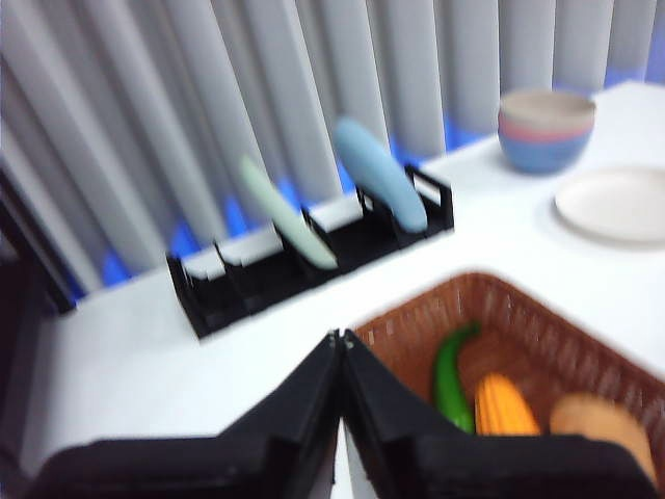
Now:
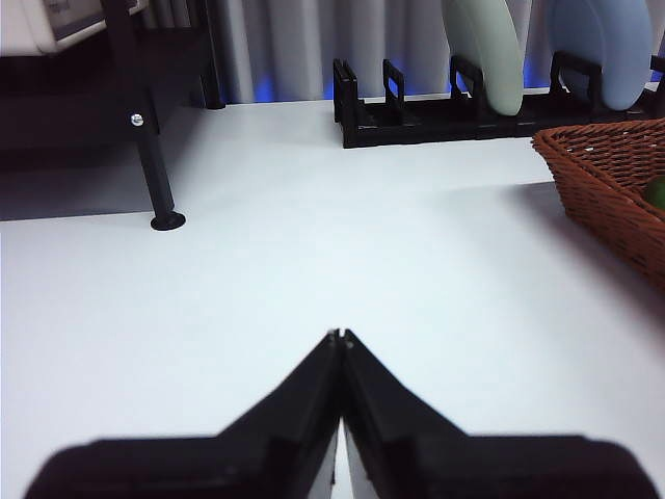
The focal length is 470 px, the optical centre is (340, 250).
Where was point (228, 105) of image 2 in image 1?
[78, 301]
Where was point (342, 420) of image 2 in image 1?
on the gripper
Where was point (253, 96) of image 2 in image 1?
[100, 281]
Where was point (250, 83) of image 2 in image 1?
[93, 270]
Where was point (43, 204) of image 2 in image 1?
out of view
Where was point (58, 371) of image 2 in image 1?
out of view
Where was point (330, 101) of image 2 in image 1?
hidden
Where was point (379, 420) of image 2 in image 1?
on the gripper
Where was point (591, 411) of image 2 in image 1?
out of view
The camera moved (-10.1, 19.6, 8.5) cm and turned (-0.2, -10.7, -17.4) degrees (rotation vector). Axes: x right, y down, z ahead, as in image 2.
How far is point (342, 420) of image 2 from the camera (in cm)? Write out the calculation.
Match in image 1: it moves with the camera, so can't triangulate
Depth by eye ≈ 11.6 cm
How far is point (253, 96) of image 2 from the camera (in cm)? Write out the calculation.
Match in image 1: (100, 281)
Lens distortion: small
Corrected for the turn = (100, 281) rotated by (0.2, 10.7, 17.4) degrees = (203, 222)
Disparity in y = 222 - 96 = 126 px
Pixels from centre = 222 - 250 = -28 px
Depth = (focal length · move down - pixels from centre · move ahead) / disparity = (470 · 19.6 - (-28) · 8.5) / 126 = (9212 - (-238)) / 126 = 9450 / 126 = 75.0 cm
